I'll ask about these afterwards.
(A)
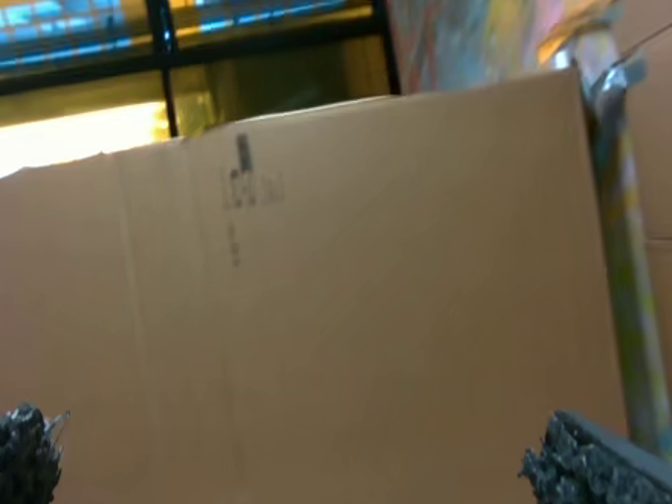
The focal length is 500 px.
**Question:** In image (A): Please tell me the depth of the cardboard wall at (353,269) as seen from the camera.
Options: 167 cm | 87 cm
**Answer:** 87 cm

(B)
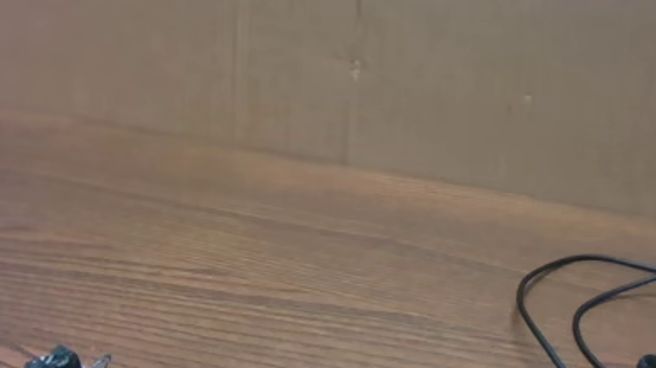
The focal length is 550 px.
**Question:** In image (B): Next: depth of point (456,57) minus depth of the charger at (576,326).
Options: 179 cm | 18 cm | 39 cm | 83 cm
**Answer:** 18 cm

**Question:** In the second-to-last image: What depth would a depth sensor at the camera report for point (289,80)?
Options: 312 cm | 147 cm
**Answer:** 312 cm

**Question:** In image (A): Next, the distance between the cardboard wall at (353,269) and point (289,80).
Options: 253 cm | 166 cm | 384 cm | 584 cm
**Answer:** 253 cm

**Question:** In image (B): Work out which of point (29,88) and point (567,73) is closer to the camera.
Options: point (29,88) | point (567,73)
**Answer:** point (567,73)

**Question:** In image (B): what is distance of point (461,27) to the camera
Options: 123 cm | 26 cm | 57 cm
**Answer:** 57 cm

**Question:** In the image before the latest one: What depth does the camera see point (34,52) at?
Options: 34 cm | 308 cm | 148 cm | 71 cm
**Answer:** 308 cm

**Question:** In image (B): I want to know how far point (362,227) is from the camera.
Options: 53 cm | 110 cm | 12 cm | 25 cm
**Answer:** 53 cm

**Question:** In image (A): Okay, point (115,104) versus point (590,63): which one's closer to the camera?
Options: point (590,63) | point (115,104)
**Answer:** point (590,63)

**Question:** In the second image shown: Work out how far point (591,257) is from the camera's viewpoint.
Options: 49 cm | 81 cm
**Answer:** 49 cm

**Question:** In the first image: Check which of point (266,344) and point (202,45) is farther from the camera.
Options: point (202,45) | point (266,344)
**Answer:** point (202,45)

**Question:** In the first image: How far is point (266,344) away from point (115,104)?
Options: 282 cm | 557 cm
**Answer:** 282 cm

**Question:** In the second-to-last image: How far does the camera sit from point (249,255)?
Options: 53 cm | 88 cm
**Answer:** 88 cm

